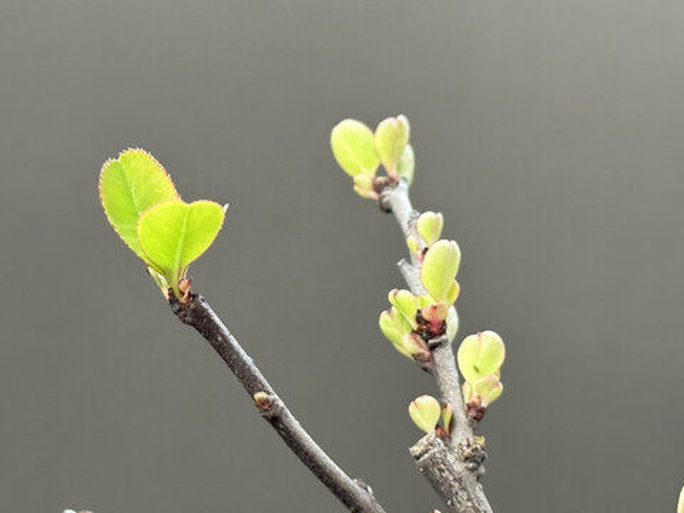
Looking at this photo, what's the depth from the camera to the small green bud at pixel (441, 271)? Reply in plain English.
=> The small green bud at pixel (441, 271) appears at a camera distance of 7.5 inches.
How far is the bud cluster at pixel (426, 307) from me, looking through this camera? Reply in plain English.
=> The camera sees the bud cluster at pixel (426, 307) at a depth of 7.7 inches.
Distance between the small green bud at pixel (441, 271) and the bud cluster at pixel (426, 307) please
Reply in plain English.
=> The distance from the small green bud at pixel (441, 271) to the bud cluster at pixel (426, 307) is 0.3 inches.
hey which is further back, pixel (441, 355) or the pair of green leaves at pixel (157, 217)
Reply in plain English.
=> Out of pixel (441, 355) and the pair of green leaves at pixel (157, 217), the one further from the camera is pixel (441, 355).
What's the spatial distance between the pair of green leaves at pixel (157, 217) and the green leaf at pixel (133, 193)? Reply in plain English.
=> The real-world distance between the pair of green leaves at pixel (157, 217) and the green leaf at pixel (133, 193) is approximately 0.3 inches.
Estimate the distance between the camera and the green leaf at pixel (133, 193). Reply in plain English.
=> Relative to the camera, the green leaf at pixel (133, 193) sits at a depth of 6.5 inches.
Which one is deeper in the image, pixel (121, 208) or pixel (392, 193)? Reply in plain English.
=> Of pixel (392, 193) and pixel (121, 208), the more distant from the viewpoint is pixel (392, 193).
